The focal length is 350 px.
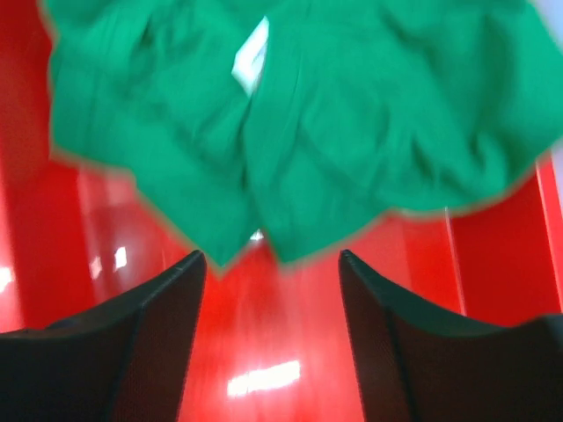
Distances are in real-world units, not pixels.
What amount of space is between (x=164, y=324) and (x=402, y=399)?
0.220ft

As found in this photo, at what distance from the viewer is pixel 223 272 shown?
22.8 centimetres

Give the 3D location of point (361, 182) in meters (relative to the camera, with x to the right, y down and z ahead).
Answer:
(0.050, -0.020, 0.222)

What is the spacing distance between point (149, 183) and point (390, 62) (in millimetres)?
176

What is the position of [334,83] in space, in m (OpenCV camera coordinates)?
(0.031, -0.078, 0.209)

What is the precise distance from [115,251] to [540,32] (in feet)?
0.89

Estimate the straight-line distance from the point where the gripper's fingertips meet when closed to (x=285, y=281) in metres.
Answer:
0.09

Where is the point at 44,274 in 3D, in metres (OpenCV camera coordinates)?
(-0.115, 0.030, 0.164)

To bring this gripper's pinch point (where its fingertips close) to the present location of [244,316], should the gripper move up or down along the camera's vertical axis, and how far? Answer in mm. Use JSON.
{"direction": "down", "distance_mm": 49}

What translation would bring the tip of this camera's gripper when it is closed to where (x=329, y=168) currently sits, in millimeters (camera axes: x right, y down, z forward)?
(34, -47, 65)

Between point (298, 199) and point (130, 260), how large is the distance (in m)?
0.11

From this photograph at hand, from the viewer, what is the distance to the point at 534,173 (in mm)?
201

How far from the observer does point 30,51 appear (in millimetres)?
178

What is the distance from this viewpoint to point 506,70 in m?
0.19

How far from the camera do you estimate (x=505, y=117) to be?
19.1 centimetres

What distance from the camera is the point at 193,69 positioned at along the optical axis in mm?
178

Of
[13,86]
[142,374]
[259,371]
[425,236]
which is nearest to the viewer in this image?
[142,374]

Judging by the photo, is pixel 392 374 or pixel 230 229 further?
pixel 230 229

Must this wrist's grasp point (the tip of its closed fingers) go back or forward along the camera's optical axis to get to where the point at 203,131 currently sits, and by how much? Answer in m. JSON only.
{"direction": "forward", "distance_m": 0.035}

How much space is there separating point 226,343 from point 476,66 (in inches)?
9.22

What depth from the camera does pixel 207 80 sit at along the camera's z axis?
17.9cm

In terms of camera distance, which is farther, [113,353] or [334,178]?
[334,178]

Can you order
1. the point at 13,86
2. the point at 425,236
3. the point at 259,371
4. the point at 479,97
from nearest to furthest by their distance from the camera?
the point at 13,86, the point at 479,97, the point at 259,371, the point at 425,236

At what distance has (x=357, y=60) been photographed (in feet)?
0.73

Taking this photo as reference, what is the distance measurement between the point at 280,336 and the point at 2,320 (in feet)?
0.50

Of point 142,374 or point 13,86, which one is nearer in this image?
point 142,374

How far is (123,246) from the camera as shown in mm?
215
